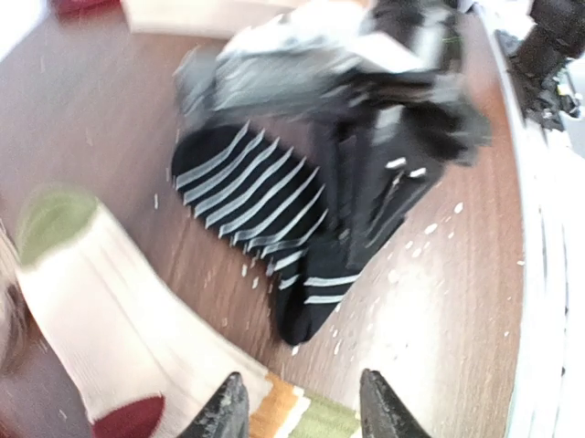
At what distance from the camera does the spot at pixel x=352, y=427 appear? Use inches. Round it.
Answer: 6
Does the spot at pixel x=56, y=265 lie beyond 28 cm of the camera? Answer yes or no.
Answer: No.
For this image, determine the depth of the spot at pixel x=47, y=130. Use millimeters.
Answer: 209
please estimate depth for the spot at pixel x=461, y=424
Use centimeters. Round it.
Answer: 15
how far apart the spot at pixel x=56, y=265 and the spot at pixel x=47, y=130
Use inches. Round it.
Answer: 6
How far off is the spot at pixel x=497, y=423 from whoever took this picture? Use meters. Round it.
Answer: 0.15
